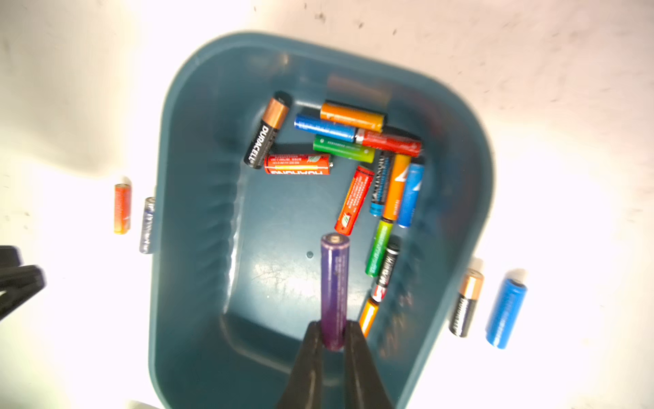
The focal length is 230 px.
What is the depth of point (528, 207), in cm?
15.8
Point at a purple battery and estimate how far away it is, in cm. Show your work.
Position in the image: (335, 280)
Edge pixels: (334, 351), (335, 232)
Size in pixels = √((335 - 334)² + (351 - 232)²) = 119 px
Actual size ≈ 4.4 cm
Depth = focal length · actual size / size in pixels = 230 · 4.4 / 119 = 8.5 cm
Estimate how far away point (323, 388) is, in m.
0.192
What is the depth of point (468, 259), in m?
0.108
